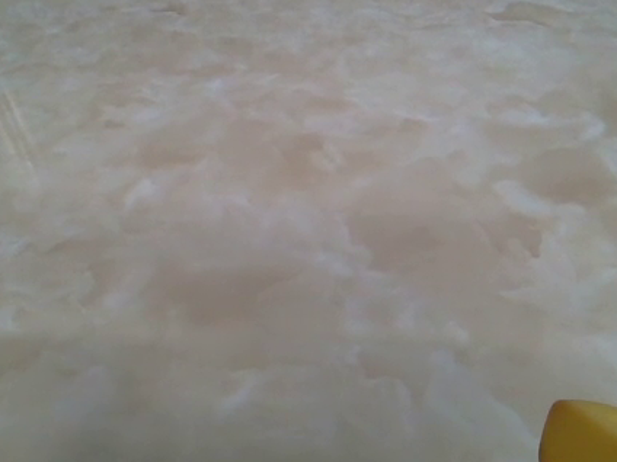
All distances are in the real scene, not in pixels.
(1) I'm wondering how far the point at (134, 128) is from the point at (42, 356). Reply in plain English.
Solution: The distance from the point at (42, 356) to the point at (134, 128) is 0.128 m.
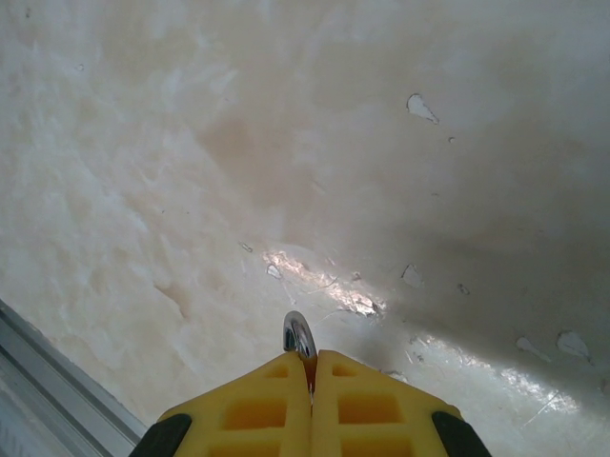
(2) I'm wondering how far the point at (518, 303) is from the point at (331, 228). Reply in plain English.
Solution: The distance from the point at (331, 228) to the point at (518, 303) is 0.064 m.
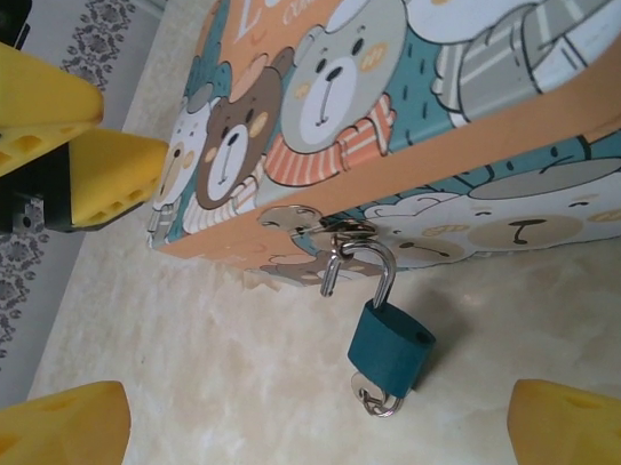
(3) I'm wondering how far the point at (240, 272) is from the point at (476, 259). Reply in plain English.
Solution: The distance from the point at (476, 259) to the point at (240, 272) is 0.153 m.
